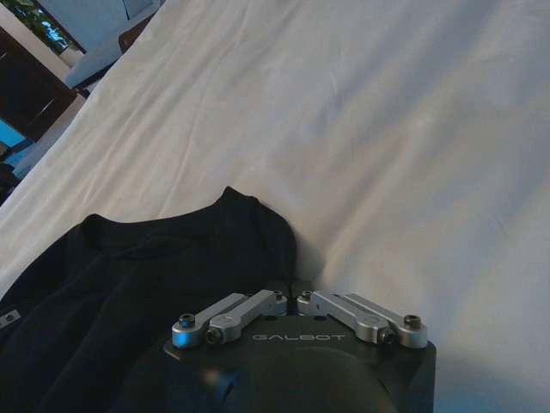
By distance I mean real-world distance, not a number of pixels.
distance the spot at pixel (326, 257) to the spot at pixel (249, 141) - 158 millimetres
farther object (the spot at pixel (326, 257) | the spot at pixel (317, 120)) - the spot at pixel (317, 120)
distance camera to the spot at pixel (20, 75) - 3970 millimetres
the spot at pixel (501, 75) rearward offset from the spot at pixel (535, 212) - 60 millimetres
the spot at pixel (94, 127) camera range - 619 millimetres
